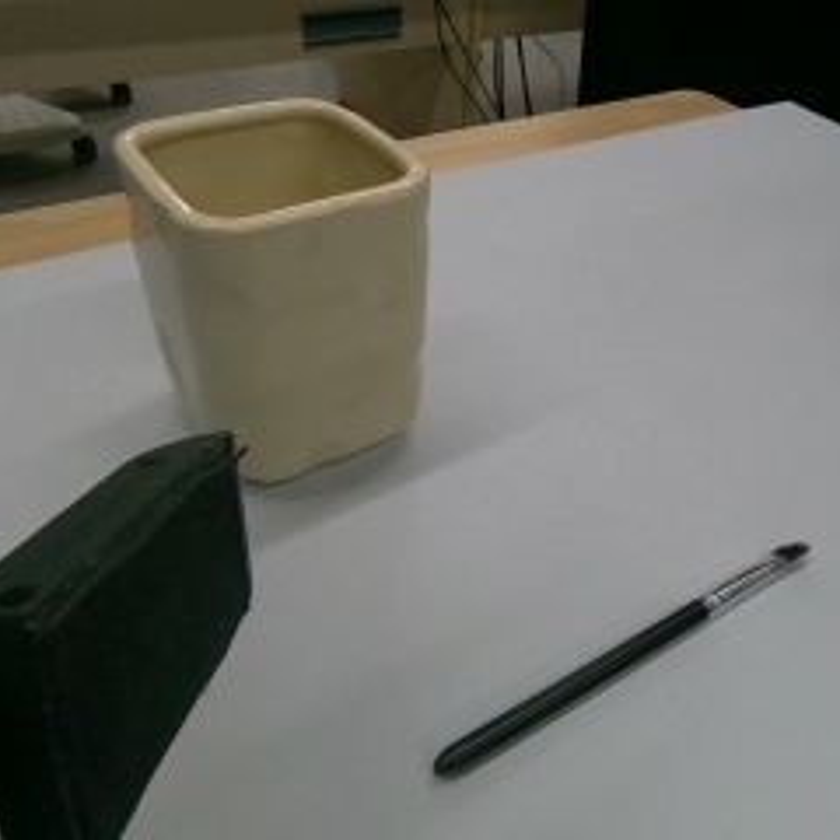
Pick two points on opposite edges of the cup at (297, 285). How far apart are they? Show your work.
Real size ≈ 12.8 cm
Edge pixels: (259, 102), (333, 458)
Size in pixels = √((333 - 259)² + (458 - 102)²) = 364 px
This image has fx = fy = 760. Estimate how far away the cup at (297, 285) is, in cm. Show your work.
Depth = focal length · real size / size in pixels = 760 · 12.8 / 364 = 26.7 cm
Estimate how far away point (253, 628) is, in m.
0.236
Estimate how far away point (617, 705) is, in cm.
22.9
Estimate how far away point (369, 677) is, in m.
0.228
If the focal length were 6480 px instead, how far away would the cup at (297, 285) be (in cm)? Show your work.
Depth = focal length · real size / size in pixels = 6480 · 12.8 / 364 = 227.9 cm
